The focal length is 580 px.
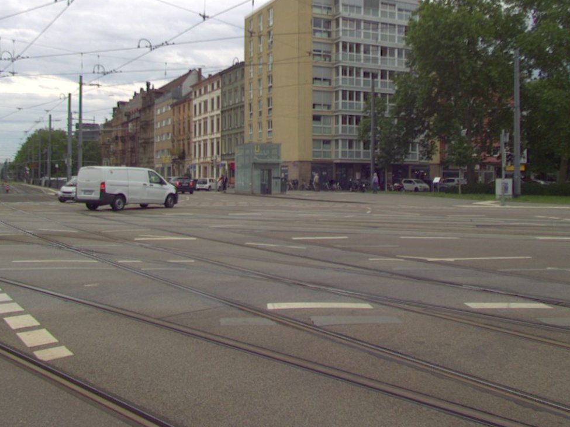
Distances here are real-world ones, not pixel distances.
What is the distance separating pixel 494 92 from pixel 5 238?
4623cm

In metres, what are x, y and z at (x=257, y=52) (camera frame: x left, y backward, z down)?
(3.58, -74.03, -20.17)

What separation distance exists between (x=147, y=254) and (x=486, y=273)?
19.3 ft

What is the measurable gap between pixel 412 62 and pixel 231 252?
174ft

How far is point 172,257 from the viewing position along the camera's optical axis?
419 inches

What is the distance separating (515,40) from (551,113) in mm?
7174

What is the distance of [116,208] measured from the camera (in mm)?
24584

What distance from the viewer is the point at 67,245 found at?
12.5 metres

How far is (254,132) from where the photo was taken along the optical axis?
75.1m

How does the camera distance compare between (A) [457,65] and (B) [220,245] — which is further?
(A) [457,65]

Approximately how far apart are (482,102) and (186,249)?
4457 centimetres

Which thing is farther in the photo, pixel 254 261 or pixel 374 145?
pixel 374 145

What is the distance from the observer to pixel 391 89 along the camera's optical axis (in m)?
68.7

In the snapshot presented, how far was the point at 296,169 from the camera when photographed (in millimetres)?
65366

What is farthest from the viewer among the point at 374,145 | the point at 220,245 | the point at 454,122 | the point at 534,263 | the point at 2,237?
the point at 374,145

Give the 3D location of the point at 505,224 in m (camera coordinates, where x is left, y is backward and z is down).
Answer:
(-7.26, -19.67, 0.32)

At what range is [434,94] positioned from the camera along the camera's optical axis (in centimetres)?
5477

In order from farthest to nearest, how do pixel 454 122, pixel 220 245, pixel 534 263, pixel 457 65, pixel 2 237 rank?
1. pixel 454 122
2. pixel 457 65
3. pixel 2 237
4. pixel 220 245
5. pixel 534 263

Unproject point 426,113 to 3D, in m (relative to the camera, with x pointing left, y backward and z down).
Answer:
(-16.02, -66.52, -11.15)

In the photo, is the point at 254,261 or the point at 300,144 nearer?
the point at 254,261

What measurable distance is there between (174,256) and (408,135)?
5047 cm

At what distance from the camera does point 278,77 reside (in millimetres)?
68461

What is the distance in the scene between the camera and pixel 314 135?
6605 centimetres
